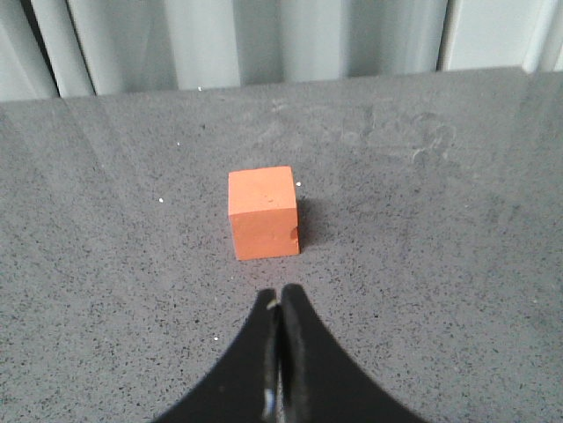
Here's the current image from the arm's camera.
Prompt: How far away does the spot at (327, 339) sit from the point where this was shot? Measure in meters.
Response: About 0.085 m from the camera.

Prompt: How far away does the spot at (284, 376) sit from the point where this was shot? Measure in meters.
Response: About 0.098 m from the camera.

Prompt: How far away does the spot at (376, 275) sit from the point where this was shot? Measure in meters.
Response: About 0.387 m from the camera.

